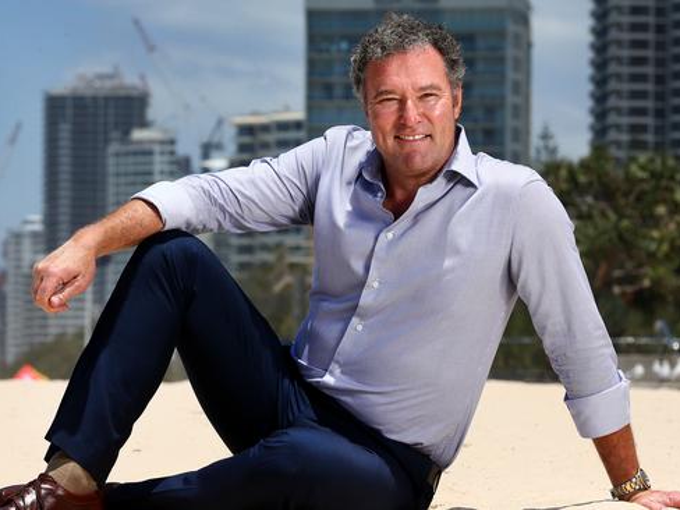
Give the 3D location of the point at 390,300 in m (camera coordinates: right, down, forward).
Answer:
(0.12, 0.11, 3.93)

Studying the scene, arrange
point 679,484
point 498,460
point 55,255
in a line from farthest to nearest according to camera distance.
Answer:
point 498,460 > point 679,484 > point 55,255

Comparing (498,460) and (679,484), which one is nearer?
(679,484)

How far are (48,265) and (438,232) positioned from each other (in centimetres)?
92

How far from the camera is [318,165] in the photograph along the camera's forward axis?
13.9 feet

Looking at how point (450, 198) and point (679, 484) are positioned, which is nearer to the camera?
point (450, 198)

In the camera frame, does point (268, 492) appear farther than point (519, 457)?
No

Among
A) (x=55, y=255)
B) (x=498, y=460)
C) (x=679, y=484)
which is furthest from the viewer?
(x=498, y=460)

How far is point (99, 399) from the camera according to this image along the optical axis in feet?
12.4

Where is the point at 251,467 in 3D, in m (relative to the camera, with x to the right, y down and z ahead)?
(-0.21, 0.50, 3.87)

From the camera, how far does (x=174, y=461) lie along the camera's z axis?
24.2 feet

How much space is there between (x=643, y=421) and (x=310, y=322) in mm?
5494

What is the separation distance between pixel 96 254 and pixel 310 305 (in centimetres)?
59

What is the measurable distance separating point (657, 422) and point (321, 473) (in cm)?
560

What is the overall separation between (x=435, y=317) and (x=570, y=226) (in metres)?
0.40

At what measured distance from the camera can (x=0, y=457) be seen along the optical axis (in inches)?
295

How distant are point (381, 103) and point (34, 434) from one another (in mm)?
4844

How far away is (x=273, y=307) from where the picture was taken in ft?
220

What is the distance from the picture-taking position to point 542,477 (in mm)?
6860

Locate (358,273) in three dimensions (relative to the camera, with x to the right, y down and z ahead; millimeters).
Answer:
(45, 45, 3984)

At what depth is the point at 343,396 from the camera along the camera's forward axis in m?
4.00

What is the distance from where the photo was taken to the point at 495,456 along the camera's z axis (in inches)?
301

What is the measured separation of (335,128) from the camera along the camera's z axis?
169 inches
